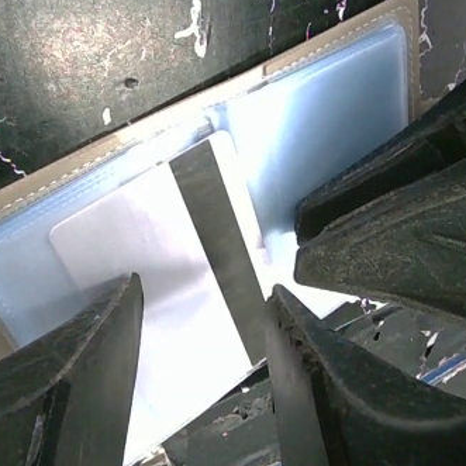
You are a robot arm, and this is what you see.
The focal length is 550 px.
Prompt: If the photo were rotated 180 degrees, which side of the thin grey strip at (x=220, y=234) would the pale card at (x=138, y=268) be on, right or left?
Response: right

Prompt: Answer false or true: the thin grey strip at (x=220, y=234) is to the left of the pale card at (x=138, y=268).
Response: false

